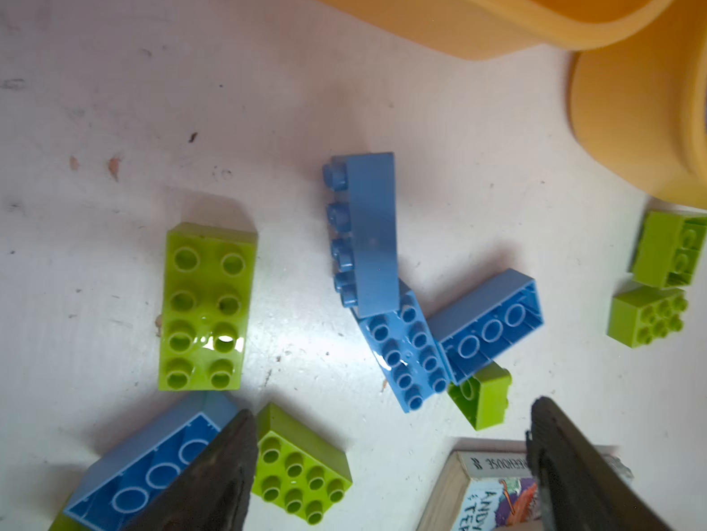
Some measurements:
Input: If columns are counted from the image's right edge, is the lime green lego at 209,255's column number minus the blue lego at 480,326's negative or positive?
Output: Positive
Input: In Hebrew reading order, which of the lime green lego at 209,255 or the blue lego at 480,326 would be read first?
Output: The blue lego
